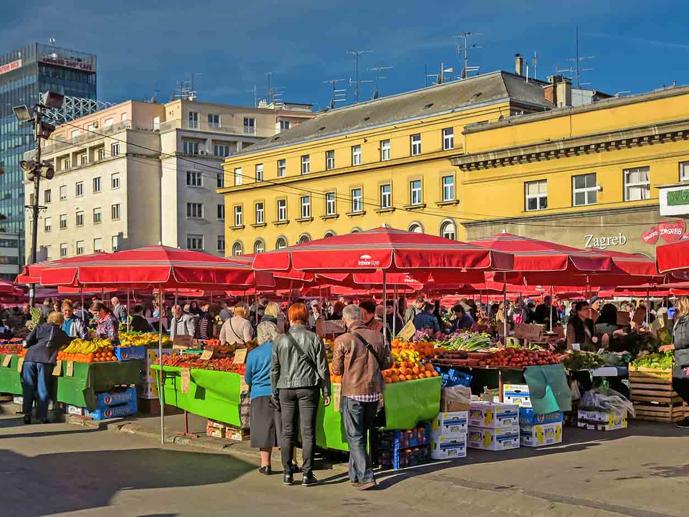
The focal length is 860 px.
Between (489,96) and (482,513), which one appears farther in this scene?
(489,96)

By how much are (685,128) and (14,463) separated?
37.1 meters

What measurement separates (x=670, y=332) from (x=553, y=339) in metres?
2.49

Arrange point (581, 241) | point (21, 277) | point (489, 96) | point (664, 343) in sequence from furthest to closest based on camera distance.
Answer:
1. point (489, 96)
2. point (581, 241)
3. point (21, 277)
4. point (664, 343)

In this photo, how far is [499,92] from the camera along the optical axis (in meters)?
53.8

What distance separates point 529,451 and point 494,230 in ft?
125

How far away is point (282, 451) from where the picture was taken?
9648 millimetres

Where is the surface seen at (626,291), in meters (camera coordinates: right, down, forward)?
(9.28, 1.10, 28.58)

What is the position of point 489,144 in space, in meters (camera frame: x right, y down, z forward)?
(8.32, -6.56, 49.71)

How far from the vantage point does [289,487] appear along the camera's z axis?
374 inches

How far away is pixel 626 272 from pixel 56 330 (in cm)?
1063

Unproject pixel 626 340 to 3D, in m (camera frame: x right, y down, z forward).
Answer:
(5.00, 1.46, 15.40)

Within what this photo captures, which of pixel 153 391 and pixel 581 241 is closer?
pixel 153 391

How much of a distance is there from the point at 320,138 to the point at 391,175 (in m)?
7.54

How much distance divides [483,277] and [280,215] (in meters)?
50.2

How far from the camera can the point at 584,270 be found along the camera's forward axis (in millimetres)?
15050

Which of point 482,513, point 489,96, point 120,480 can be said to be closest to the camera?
point 482,513

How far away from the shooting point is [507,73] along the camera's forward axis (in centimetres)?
5618

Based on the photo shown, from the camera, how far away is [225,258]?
16.3 m

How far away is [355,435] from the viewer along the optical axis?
9.34 meters

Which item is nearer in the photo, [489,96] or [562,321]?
[562,321]

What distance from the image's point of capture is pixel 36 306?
36.6 meters

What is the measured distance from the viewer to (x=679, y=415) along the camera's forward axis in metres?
13.7
